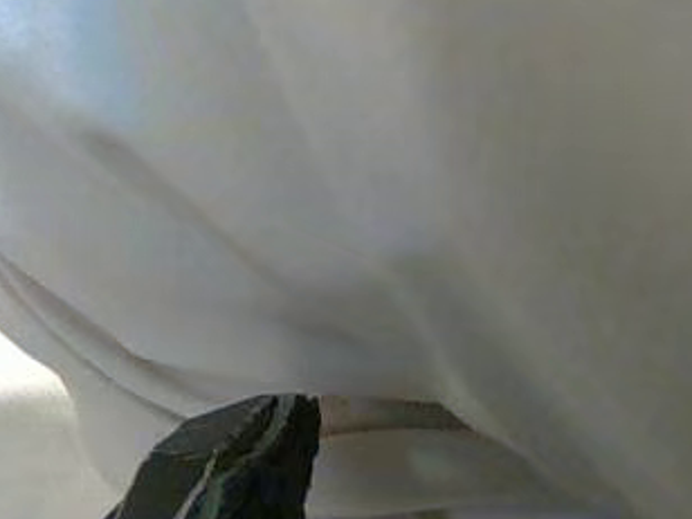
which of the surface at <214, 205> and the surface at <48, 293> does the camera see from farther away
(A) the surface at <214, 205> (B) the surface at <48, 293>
B

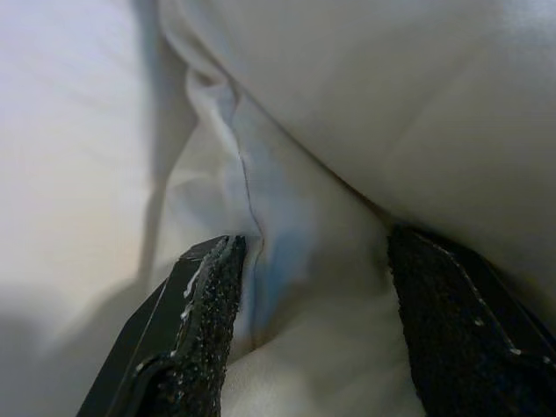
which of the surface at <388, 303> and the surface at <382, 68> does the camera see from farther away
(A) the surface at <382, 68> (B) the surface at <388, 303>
B

